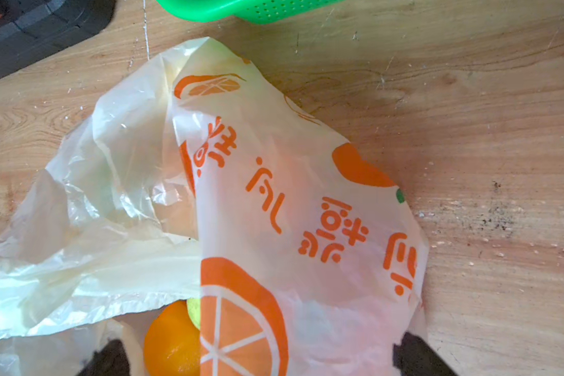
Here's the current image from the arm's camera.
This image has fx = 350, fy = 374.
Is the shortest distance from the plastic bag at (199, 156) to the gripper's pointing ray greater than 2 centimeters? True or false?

True

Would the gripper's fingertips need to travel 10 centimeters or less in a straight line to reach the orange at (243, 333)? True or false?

True

